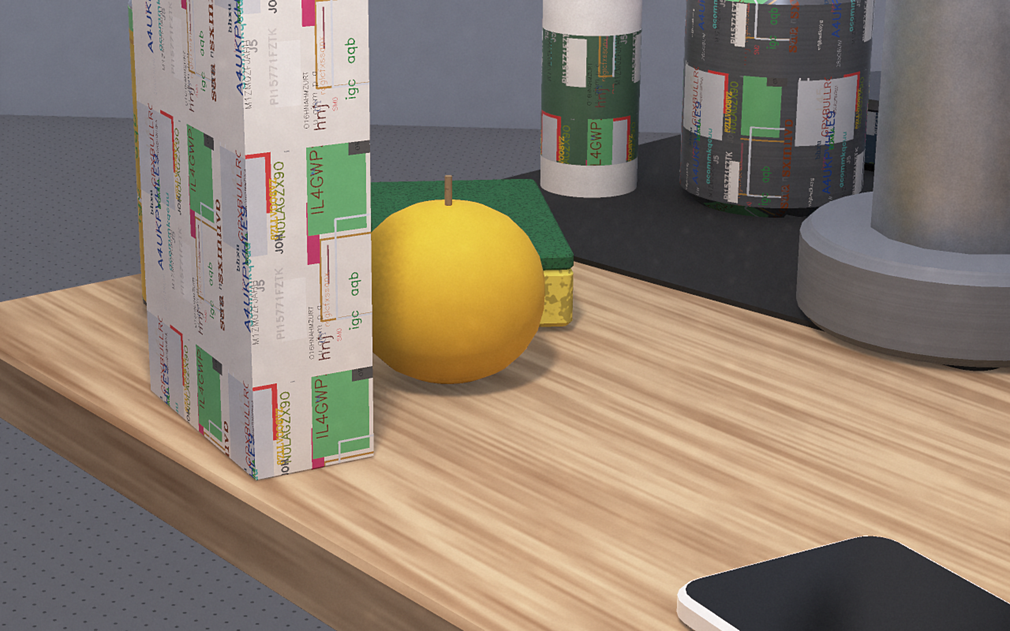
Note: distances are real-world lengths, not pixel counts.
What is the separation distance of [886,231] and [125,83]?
3506 mm

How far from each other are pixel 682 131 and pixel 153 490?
359mm

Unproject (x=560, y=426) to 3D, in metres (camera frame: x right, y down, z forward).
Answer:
(0.018, 0.036, 0.668)

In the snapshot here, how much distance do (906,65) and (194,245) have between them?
26.4cm

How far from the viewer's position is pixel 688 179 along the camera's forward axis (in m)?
0.92

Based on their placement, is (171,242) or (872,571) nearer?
(872,571)

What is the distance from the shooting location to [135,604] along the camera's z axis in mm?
2053

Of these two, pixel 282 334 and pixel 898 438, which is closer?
pixel 282 334

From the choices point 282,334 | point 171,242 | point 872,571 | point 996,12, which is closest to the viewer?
point 872,571

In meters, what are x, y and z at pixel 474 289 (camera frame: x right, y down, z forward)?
(-0.010, -0.008, 0.671)

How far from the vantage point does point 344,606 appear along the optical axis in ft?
1.90

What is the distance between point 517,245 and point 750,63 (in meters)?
0.23

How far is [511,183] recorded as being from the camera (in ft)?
2.77

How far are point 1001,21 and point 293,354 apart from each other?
0.28m

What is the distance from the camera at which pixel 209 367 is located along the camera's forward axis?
641 mm

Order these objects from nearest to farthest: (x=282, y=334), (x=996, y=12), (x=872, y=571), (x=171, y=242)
1. (x=872, y=571)
2. (x=282, y=334)
3. (x=171, y=242)
4. (x=996, y=12)

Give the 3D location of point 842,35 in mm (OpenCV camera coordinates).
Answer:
(145, -121, 879)

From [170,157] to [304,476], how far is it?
110 mm

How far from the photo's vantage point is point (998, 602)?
529 millimetres

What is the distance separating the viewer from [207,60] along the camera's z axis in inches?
23.75

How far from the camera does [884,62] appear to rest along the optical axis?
2.426 feet

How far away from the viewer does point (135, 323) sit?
76.3cm

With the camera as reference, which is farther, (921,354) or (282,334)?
(921,354)
